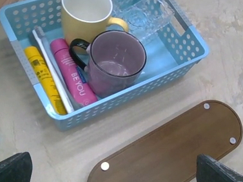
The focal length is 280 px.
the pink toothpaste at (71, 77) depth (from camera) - 0.476 m
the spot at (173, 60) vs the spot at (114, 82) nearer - the spot at (114, 82)
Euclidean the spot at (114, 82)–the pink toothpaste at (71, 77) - 0.085 m
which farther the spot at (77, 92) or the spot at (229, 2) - the spot at (229, 2)
